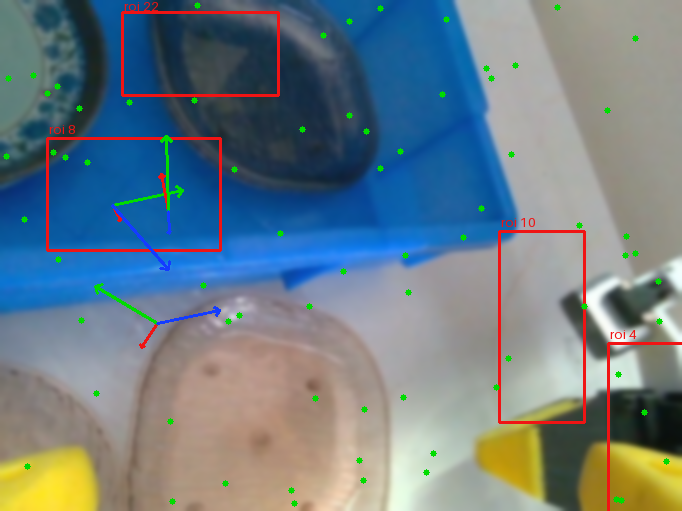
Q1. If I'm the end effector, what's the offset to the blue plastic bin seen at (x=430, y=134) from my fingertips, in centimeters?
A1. 5.8 cm right, 2.3 cm up, 24.4 cm forward

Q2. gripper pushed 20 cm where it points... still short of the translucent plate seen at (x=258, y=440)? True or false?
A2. false

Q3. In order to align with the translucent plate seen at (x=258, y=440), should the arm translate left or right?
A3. left

